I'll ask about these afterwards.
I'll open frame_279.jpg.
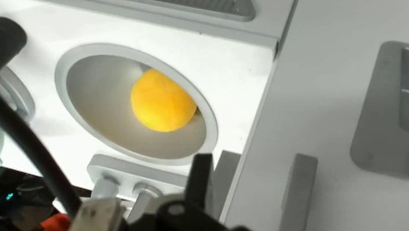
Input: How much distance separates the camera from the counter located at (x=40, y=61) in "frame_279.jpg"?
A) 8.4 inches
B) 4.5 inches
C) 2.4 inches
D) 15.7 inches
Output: D
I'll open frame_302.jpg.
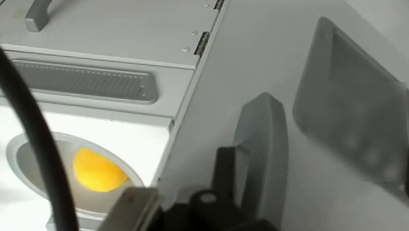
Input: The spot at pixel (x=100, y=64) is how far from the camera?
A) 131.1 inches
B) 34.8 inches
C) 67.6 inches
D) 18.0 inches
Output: D
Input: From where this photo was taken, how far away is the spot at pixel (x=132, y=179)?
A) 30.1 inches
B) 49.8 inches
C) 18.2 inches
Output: C
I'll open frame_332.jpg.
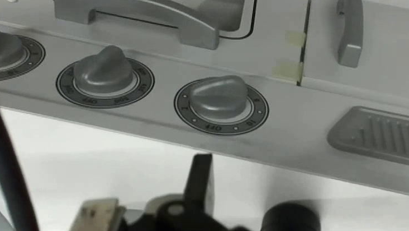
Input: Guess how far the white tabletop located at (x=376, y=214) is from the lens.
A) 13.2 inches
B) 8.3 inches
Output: B
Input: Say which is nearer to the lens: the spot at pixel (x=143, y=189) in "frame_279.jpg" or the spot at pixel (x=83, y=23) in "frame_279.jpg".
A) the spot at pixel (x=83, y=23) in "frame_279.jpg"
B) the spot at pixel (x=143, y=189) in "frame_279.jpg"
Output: A
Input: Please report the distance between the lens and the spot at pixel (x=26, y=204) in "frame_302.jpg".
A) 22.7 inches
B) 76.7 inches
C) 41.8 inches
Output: A
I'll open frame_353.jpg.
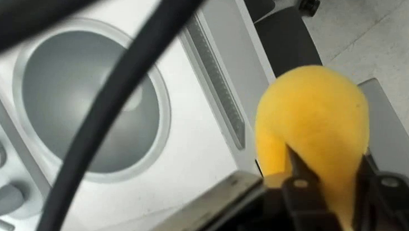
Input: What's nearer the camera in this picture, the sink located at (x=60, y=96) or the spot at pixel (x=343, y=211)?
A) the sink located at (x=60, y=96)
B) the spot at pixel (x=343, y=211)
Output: B
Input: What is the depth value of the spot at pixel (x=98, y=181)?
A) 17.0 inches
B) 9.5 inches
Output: A
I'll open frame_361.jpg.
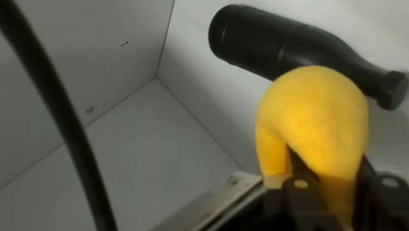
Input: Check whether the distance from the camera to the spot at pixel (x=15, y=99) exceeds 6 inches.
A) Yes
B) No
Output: A
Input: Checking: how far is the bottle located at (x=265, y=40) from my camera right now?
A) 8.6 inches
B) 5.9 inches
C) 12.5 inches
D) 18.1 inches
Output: A
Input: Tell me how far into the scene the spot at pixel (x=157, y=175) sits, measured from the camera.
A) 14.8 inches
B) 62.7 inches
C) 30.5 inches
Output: A
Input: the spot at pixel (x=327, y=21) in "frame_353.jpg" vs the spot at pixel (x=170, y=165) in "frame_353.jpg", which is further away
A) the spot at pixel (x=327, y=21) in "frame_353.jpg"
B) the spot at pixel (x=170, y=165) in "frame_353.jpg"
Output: A
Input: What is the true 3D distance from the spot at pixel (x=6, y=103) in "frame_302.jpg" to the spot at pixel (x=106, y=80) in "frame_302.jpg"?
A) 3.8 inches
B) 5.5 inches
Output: A
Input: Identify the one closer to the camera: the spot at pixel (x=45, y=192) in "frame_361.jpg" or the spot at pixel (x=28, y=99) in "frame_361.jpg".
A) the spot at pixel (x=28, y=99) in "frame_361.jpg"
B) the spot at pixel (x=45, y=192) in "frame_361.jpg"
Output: A
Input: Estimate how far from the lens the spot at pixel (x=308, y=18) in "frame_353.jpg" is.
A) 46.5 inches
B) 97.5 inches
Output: A
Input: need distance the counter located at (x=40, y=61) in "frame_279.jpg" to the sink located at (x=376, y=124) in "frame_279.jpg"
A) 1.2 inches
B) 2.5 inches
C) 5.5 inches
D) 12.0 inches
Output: D
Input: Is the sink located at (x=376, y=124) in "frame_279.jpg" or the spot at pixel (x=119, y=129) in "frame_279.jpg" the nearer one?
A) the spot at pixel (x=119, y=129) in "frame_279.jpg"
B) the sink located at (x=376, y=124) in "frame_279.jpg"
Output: B
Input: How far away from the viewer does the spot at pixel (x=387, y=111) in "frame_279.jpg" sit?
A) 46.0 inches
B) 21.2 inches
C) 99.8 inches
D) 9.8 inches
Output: D
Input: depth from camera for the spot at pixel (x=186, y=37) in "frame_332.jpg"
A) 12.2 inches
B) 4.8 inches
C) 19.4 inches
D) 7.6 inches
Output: A
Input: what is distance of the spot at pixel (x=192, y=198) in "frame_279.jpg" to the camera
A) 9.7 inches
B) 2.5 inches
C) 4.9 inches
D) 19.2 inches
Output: C
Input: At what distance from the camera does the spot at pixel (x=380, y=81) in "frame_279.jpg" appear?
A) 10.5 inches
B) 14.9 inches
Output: A
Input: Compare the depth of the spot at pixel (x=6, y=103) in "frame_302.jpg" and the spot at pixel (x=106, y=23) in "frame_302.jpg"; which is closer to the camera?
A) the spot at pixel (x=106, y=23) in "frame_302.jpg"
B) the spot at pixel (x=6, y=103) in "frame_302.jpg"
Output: B
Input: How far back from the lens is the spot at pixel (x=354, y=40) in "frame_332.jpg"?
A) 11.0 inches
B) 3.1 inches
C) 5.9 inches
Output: A
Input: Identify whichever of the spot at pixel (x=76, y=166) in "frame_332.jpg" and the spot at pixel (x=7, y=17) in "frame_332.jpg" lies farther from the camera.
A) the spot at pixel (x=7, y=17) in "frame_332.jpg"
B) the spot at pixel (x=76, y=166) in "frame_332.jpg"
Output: A
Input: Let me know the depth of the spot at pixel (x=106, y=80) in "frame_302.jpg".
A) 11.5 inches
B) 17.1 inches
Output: B
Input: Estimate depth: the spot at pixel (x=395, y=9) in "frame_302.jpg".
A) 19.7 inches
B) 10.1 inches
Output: A
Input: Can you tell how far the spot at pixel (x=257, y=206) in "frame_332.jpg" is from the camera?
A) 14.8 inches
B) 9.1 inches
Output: B
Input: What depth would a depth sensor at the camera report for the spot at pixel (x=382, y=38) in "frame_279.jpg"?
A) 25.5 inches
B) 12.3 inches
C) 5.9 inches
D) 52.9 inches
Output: B
